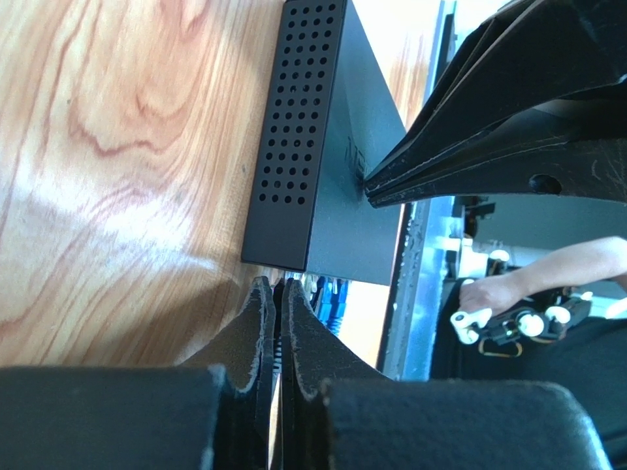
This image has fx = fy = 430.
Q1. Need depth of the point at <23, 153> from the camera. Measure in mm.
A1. 72 mm

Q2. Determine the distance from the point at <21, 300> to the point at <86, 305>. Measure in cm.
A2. 1.5 cm

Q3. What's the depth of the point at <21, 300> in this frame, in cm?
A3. 7.5 cm

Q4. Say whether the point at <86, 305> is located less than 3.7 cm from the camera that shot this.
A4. no

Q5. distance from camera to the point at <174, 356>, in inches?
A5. 4.7 in

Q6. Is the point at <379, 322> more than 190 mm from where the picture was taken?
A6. yes

